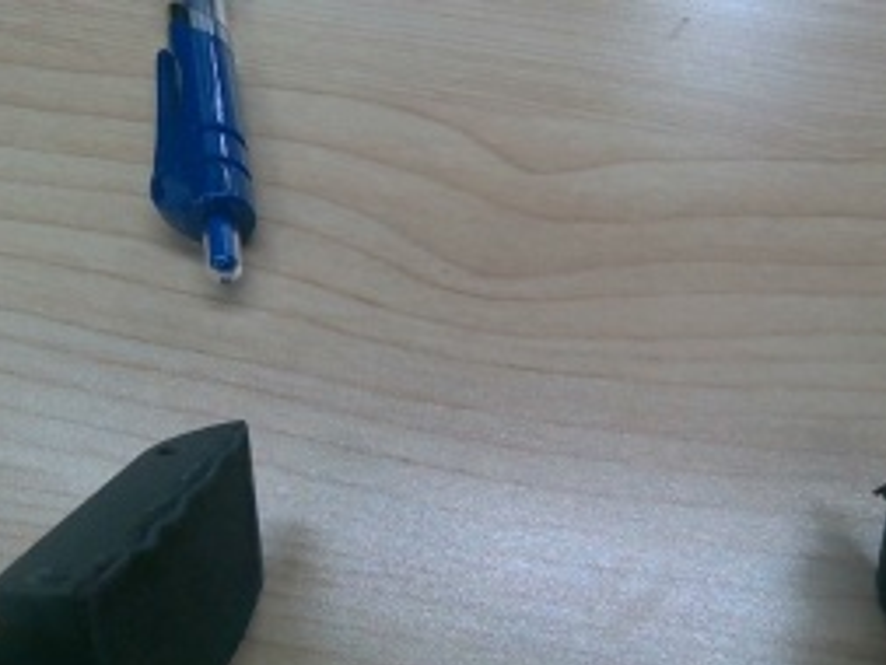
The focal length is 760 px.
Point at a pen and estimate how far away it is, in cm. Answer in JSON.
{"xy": [197, 134], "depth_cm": 12.8}
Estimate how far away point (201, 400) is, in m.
0.12
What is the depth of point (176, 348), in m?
0.12
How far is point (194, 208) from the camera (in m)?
0.12
